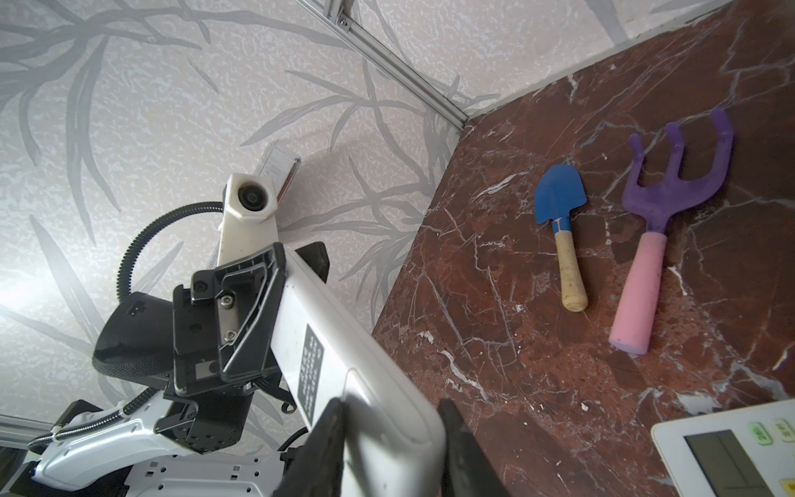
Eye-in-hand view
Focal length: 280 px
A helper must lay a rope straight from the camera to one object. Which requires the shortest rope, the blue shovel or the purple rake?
the purple rake
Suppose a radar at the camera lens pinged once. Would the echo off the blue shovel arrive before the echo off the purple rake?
no
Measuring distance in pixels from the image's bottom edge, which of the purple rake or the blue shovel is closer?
the purple rake
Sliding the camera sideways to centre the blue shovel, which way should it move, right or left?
right
